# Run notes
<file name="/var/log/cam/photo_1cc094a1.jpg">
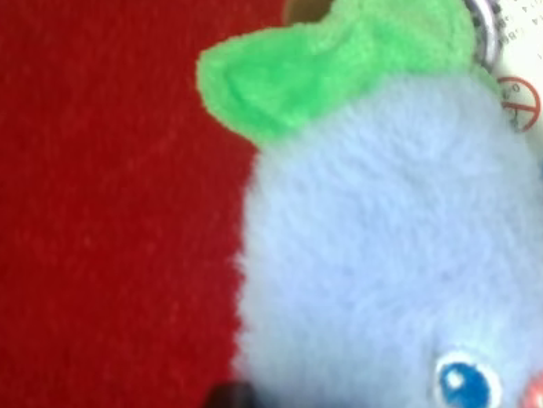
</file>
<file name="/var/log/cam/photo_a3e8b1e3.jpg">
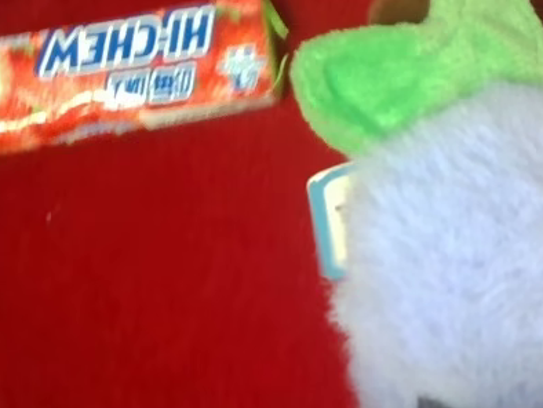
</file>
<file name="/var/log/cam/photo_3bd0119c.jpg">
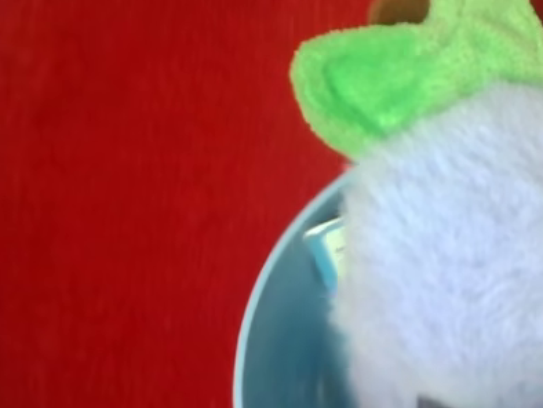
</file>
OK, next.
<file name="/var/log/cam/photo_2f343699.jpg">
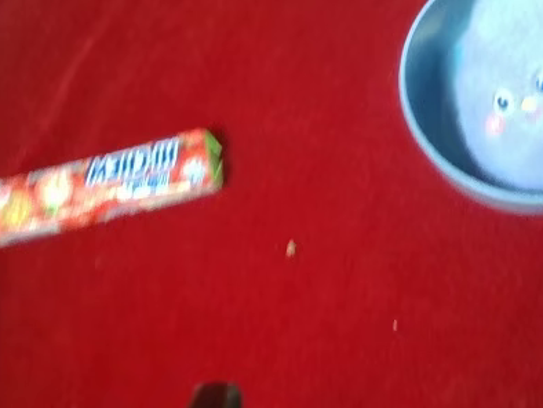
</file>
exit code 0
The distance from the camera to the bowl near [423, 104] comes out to 0.412 m.
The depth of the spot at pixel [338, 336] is 0.407 m.
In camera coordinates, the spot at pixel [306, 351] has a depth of 0.409 m.
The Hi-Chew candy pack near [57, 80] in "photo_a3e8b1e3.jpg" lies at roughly 0.234 m from the camera.
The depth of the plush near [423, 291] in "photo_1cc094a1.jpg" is 0.102 m.
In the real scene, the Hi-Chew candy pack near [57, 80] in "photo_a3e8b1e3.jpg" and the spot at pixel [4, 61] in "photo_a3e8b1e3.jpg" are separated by 0.016 m, point to point.
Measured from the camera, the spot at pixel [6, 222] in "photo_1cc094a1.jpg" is 0.158 m away.
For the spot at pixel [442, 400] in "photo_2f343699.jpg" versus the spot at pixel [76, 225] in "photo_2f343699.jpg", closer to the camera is the spot at pixel [442, 400] in "photo_2f343699.jpg".
